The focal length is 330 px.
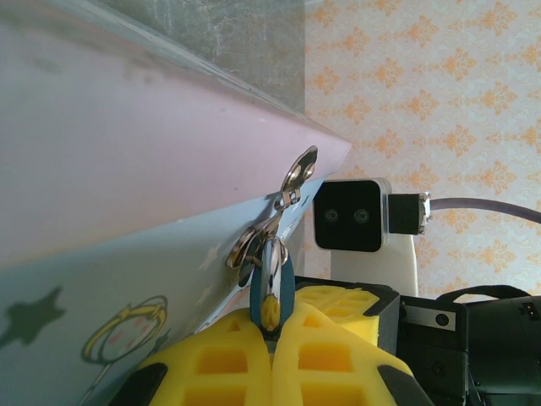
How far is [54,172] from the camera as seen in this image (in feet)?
0.132

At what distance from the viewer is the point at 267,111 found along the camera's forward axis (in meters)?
0.075

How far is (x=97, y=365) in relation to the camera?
0.061m

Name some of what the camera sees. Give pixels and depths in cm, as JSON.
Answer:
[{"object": "padlock", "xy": [272, 283], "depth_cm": 8.5}]

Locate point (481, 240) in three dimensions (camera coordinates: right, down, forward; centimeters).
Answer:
(39.3, 6.7, 60.3)

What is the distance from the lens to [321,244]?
0.203 meters

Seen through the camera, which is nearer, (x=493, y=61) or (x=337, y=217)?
(x=337, y=217)

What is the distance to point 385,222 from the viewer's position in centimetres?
18.7

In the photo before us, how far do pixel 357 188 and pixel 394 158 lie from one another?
51.4cm

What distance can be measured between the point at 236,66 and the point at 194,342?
1.143 ft

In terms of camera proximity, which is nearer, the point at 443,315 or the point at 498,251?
the point at 443,315

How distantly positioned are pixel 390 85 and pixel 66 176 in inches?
27.97

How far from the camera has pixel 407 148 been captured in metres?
0.646

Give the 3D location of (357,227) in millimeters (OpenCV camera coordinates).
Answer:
(52, 13, 191)

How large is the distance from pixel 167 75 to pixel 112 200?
0.065 feet

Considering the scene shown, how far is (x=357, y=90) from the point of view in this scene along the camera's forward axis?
0.678 meters

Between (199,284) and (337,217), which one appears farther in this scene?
(337,217)

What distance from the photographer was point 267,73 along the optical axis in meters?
0.460
